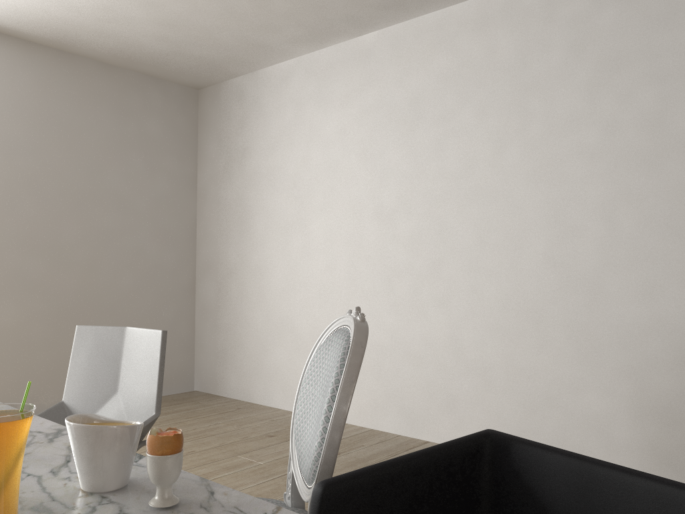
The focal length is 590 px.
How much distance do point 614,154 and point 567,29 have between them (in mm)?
659

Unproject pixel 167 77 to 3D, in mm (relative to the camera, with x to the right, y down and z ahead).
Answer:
(-1310, -1340, 4441)

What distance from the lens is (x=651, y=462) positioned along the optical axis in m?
2.52

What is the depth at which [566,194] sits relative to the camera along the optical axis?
279 cm

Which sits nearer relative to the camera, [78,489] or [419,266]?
[78,489]

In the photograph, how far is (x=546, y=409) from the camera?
9.26ft

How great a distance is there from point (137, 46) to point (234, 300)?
184 cm

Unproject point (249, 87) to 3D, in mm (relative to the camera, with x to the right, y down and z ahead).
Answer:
(-674, -1234, 4316)

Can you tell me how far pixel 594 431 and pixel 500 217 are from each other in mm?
1094

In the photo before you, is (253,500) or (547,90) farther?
(547,90)

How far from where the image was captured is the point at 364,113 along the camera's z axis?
3605mm

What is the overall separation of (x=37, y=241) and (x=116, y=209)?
58cm

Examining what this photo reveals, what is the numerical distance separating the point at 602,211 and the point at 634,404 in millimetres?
856

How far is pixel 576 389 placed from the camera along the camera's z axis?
2.74 meters

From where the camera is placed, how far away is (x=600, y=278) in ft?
8.80

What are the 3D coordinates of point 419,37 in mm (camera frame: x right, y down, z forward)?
(437, -1240, 3359)

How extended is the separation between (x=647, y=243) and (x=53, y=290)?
3.45 meters

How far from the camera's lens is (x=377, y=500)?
1018 mm

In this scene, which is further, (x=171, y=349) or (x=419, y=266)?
(x=171, y=349)

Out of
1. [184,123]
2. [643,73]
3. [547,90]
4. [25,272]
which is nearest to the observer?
[643,73]

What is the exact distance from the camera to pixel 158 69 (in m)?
4.27

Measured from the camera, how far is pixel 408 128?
339cm

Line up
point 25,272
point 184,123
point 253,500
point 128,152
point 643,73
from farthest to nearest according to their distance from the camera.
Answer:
point 184,123, point 128,152, point 25,272, point 643,73, point 253,500
